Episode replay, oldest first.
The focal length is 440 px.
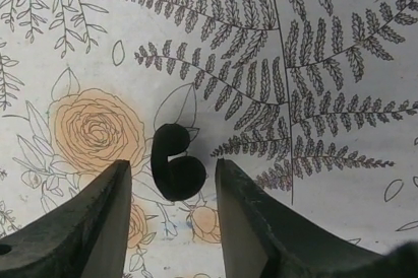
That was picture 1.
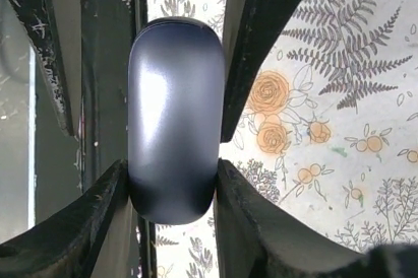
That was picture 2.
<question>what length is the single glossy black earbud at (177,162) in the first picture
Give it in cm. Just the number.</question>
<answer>2.8</answer>
